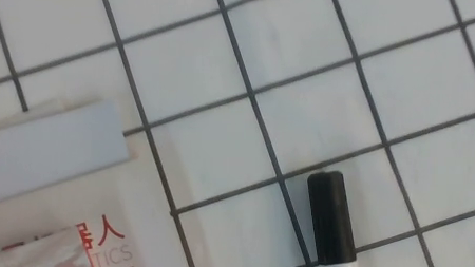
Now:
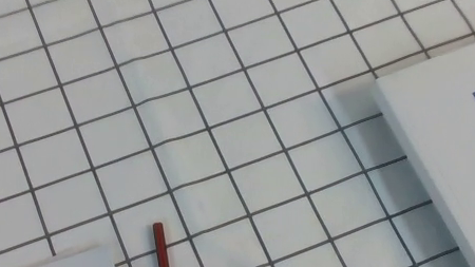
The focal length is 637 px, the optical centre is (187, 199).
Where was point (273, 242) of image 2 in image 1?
[393, 108]
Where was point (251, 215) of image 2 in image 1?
[360, 59]
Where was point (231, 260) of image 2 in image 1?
[319, 135]
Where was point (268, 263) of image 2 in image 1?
[381, 144]
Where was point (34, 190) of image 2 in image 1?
out of view
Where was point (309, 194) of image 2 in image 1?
[465, 26]
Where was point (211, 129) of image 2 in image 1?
out of view
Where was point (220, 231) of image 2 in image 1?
[303, 85]
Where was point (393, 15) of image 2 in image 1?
out of view
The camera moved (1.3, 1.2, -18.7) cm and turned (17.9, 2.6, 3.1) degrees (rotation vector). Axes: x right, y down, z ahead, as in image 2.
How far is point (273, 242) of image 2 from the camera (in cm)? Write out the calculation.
Match in image 1: (393, 108)
Lens distortion: small
Without the rotation = (393, 108) rotated by (-17.9, -2.6, -3.1) degrees = (362, 298)
Shift in x = 362 - 273 = 89 px
Pixels from centre = 362 - 187 = 175 px
Depth = (focal length × move right - pixels from centre × move ahead) / shift = (637 × 1.3 - 175 × (-18.7)) / 89 = (828.1 - (-3272.5)) / 89 = 4100.6 / 89 = 46.1 cm
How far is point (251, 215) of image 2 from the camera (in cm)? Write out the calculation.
Match in image 1: (360, 59)
Lens distortion: small
Without the rotation = (360, 59) rotated by (-17.9, -2.6, -3.1) degrees = (324, 253)
Shift in x = 324 - 251 = 73 px
Pixels from centre = 324 - 187 = 137 px
Depth = (focal length × move right - pixels from centre × move ahead) / shift = (637 × 1.3 - 137 × (-18.7)) / 73 = (828.1 - (-2561.9)) / 73 = 3390 / 73 = 46.4 cm
